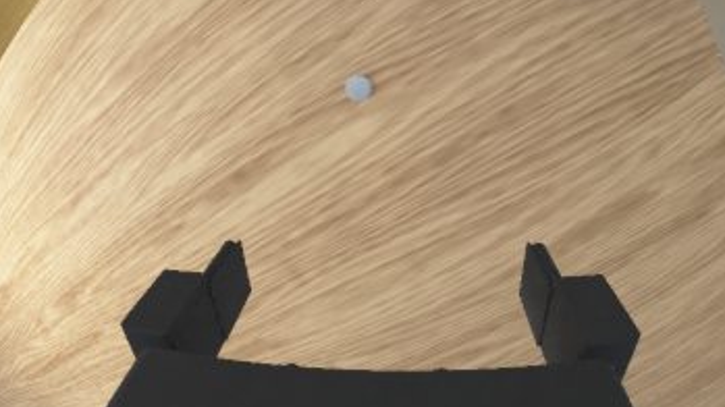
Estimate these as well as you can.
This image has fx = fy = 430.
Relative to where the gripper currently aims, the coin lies 25 mm left and 39 mm up.
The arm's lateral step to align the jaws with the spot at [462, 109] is 46 mm right.
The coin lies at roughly 289 mm from the camera.
